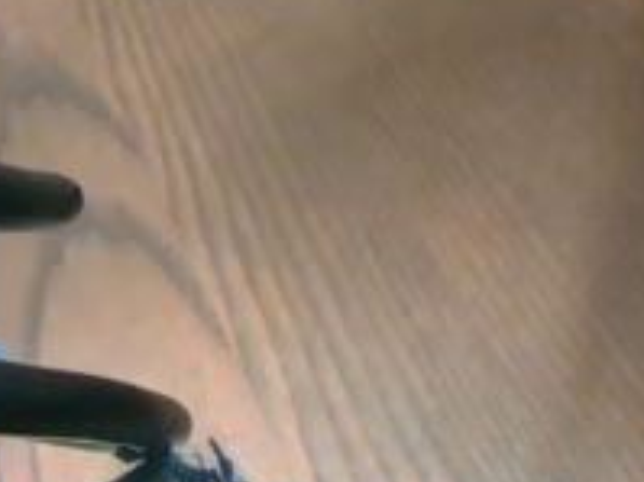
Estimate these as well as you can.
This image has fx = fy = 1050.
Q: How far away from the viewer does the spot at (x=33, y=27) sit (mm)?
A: 510
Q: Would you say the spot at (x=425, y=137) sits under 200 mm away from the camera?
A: No
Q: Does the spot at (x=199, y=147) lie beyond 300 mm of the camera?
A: Yes
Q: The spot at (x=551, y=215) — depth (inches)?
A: 13.4
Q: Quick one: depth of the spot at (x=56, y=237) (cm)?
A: 43.1
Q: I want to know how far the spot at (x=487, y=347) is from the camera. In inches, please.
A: 12.8
